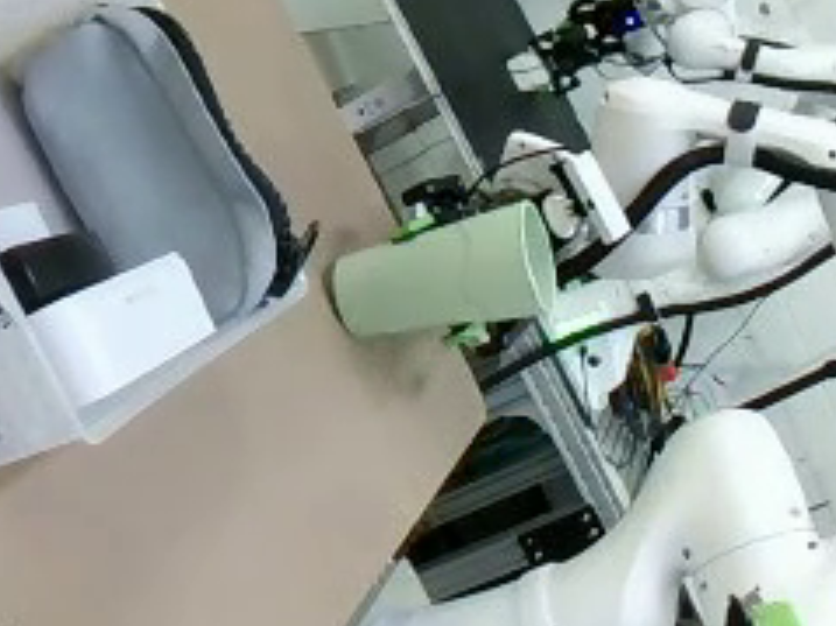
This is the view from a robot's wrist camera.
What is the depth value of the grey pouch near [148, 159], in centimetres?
Roughly 70.1 centimetres
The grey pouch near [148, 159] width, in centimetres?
Roughly 9.7 centimetres
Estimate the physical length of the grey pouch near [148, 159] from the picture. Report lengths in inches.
Roughly 7.2 inches
